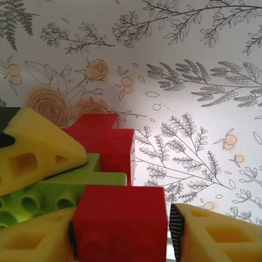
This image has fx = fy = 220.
camera to the red brick at 119,212 distance pls
Roughly is fine. Write numbers in words.
=> Seventy-five millimetres
Give me the depth of pixel 174,249. Roughly is fine. Write numbers in words.
=> Ninety-one millimetres
What's the distance between the red brick at 119,212 and pixel 213,82? Roughly is fine. Write numbers in words.
=> One hundred thirty-seven millimetres
Please compare pixel 166,196 and pixel 118,67 and say which is nearer to the camera.
=> Pixel 118,67
what depth is pixel 233,85 at
Roughly is fine. Write numbers in words.
=> One hundred seventy-two millimetres
